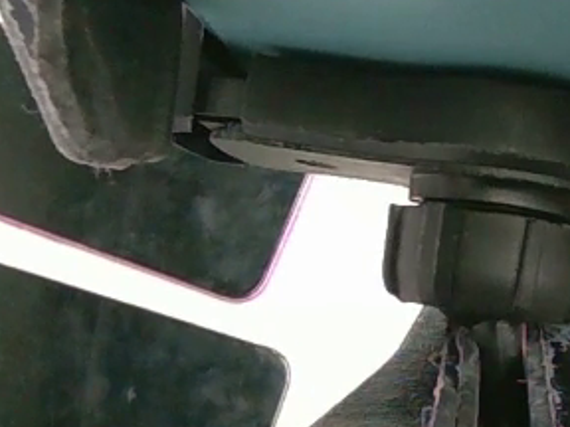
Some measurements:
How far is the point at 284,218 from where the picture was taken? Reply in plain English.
The point at 284,218 is at a depth of 34.0 centimetres.
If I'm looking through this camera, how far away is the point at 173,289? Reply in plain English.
In this image, the depth of the point at 173,289 is roughly 34.2 centimetres.
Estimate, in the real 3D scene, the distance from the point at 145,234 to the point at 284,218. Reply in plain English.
The direct distance between the point at 145,234 and the point at 284,218 works out to 5.1 centimetres.
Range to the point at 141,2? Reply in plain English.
The depth of the point at 141,2 is 9.4 centimetres.
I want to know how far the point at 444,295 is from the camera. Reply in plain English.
The depth at the point at 444,295 is 10.7 centimetres.
